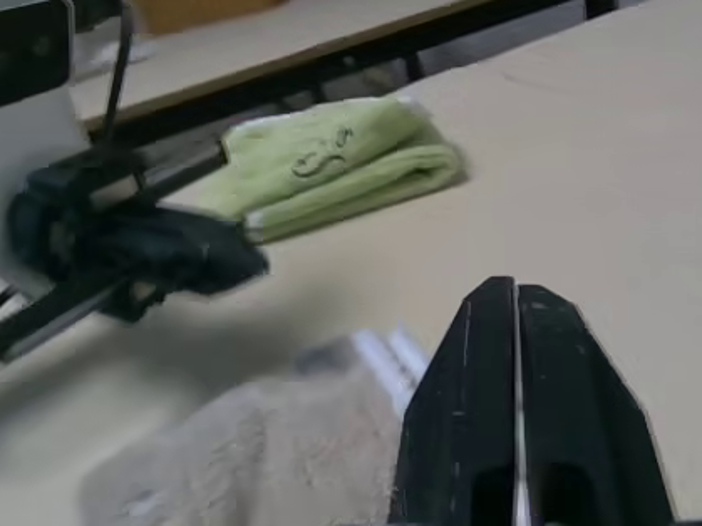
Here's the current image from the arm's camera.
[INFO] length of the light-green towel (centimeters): 17.5
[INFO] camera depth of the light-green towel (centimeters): 44.5
